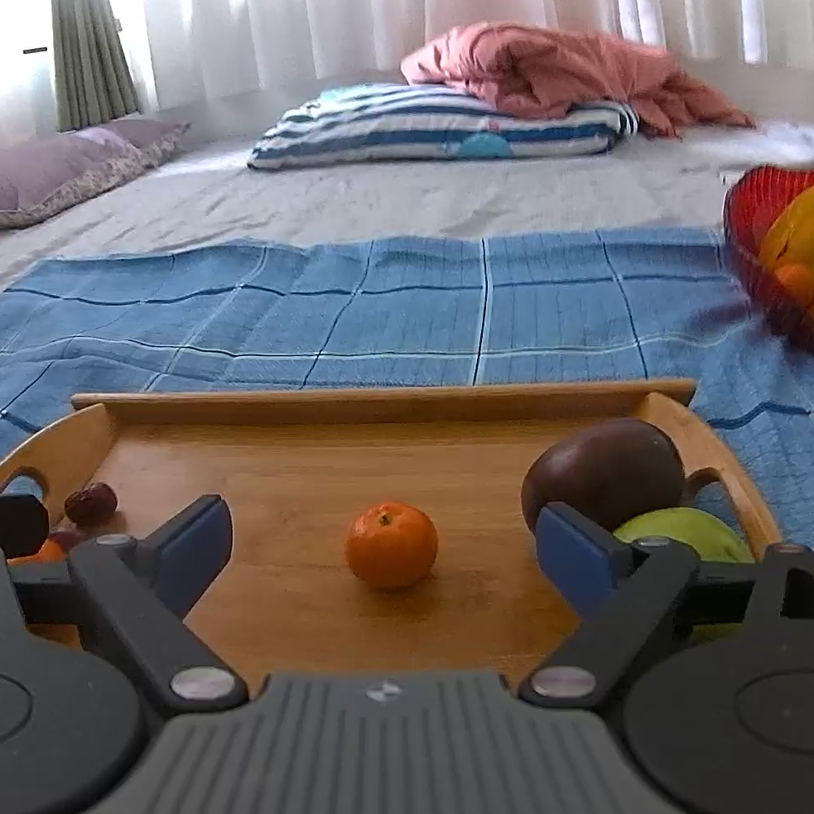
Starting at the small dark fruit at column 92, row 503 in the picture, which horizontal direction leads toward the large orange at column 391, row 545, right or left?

Right.

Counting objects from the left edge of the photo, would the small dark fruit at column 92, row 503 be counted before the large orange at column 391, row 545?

Yes.

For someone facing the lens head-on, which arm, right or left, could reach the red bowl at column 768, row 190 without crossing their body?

Left.

